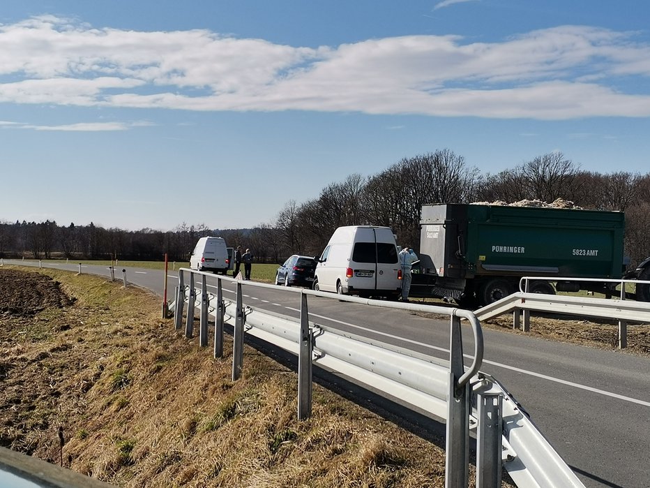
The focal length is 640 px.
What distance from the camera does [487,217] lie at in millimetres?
20797

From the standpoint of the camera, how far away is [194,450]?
6.55 meters

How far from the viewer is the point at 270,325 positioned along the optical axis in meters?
7.14

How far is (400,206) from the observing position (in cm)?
7825

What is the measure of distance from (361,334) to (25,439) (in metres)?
6.16

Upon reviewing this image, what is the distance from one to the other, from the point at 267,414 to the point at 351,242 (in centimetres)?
1579

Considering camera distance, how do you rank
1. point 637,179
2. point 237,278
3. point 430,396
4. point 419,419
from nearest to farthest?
point 430,396, point 419,419, point 237,278, point 637,179

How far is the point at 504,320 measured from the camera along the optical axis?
17234 millimetres

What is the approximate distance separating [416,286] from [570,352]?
1042 centimetres

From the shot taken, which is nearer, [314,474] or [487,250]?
[314,474]

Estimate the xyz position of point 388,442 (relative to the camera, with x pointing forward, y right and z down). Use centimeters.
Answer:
(495, 49, 152)

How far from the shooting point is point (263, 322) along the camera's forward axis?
24.2 ft

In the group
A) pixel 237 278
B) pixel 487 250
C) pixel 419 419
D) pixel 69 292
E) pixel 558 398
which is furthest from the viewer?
pixel 69 292

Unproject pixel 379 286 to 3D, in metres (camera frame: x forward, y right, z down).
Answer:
(21.66, 1.82, 1.43)

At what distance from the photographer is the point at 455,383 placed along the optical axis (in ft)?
11.8

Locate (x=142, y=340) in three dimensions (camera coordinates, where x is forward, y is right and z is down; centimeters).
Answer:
(1193, -338, 178)

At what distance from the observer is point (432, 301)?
2575cm

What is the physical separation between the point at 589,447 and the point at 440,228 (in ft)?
51.5

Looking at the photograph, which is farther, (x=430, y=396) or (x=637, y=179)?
(x=637, y=179)

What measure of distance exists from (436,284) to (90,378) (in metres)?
13.1

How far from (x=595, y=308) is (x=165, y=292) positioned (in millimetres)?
9330

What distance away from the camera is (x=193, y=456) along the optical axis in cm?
646
